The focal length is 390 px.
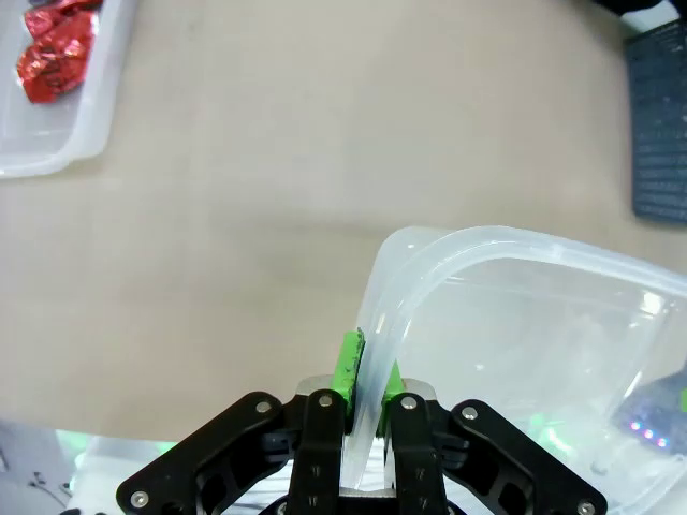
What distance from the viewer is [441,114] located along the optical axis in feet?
1.22

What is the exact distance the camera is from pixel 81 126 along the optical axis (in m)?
0.30

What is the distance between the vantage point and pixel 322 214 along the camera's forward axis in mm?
365

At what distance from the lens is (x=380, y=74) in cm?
35.5

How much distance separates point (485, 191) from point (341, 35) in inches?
8.69

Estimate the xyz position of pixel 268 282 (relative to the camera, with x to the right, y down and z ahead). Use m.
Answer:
(-0.070, 0.018, 0.364)

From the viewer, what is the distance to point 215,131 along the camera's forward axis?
334 millimetres

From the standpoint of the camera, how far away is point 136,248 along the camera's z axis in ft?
1.10

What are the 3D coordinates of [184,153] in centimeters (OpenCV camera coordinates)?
(-14.7, -10.1, 33.1)

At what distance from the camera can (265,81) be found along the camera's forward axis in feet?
1.10

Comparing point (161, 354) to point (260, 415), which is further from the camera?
point (161, 354)

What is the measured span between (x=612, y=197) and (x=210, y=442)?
54.5cm

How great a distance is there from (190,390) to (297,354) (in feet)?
0.39

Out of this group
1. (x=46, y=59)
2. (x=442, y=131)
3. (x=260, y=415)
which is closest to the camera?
(x=260, y=415)

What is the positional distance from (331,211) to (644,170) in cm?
42.9

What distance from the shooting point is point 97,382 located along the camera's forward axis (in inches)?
13.49

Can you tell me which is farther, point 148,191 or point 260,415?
point 148,191

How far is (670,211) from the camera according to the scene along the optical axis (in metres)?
0.37

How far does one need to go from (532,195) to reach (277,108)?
29.5 cm

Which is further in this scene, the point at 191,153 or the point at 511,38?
the point at 511,38

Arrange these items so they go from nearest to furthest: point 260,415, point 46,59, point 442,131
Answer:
1. point 260,415
2. point 46,59
3. point 442,131

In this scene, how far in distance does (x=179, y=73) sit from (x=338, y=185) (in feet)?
0.62

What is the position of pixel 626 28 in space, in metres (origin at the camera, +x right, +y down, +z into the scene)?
(0.446, -0.370, 0.410)
